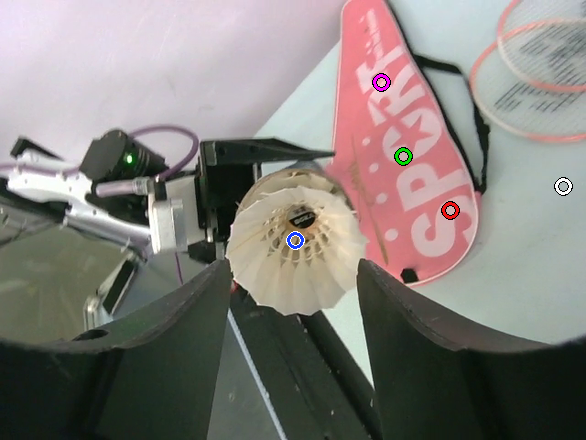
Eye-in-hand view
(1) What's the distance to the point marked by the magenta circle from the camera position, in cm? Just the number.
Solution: 68
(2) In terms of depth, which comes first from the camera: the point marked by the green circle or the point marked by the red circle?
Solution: point marked by the red circle
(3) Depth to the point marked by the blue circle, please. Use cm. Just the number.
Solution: 20
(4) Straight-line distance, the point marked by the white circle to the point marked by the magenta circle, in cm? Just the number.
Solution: 36
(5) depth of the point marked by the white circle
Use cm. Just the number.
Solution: 46
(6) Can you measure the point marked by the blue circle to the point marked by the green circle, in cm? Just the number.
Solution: 46
